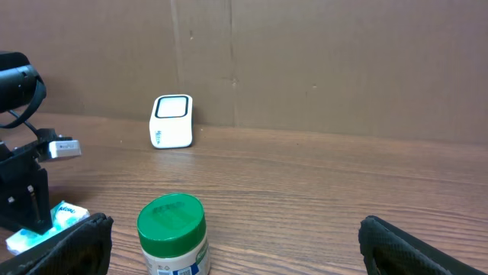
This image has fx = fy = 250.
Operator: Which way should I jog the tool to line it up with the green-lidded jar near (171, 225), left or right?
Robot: Left.
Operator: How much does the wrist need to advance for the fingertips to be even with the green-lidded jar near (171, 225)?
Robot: 10.5 centimeters.
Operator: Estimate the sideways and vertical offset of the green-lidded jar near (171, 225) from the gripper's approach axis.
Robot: 6.7 centimeters to the left, 10.2 centimeters down.
